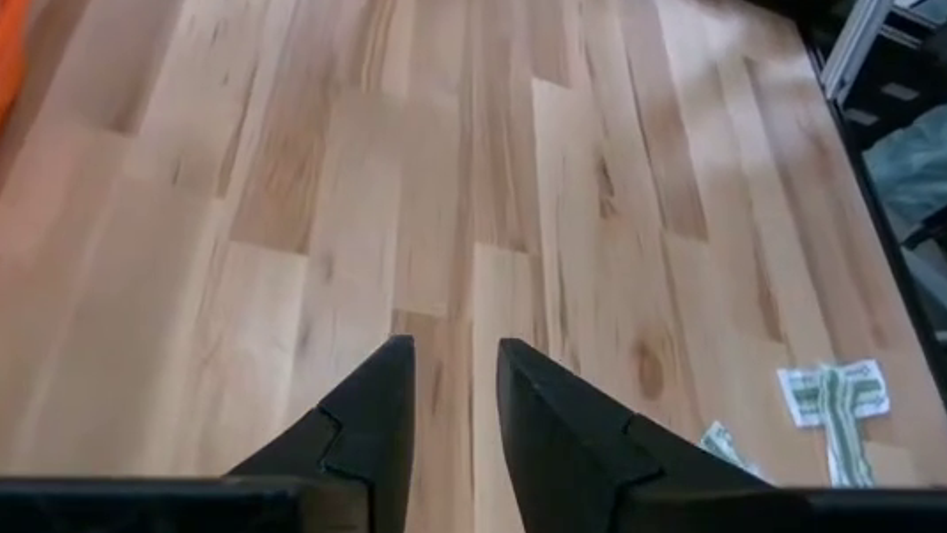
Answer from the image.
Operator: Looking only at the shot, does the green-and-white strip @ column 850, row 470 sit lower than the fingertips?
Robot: yes
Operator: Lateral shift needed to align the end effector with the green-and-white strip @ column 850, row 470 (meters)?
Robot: 0.253 m right
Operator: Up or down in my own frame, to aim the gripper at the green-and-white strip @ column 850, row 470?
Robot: down
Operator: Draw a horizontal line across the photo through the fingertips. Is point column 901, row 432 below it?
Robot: yes
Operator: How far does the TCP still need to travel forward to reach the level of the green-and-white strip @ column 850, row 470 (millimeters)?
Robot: 183 mm
